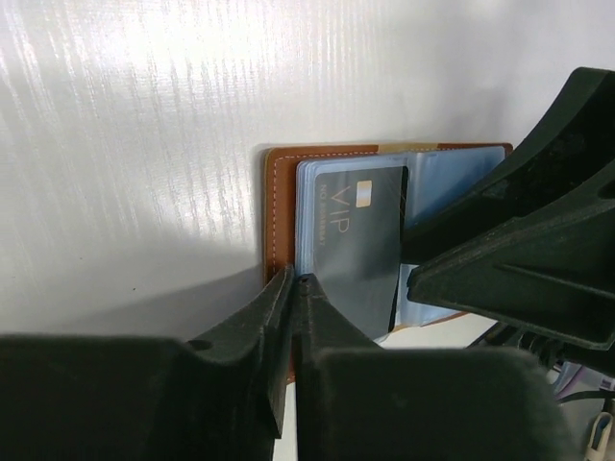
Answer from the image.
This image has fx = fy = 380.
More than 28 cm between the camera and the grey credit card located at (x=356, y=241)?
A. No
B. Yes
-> A
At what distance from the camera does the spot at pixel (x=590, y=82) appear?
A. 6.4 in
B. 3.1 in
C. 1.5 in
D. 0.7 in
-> A
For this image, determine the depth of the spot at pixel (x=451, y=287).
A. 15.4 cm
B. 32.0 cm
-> A
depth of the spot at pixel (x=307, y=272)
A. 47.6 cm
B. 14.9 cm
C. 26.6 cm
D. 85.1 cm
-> B
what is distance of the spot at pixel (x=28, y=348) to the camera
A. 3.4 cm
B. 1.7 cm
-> A
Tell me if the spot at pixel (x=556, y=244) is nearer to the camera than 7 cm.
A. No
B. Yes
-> A
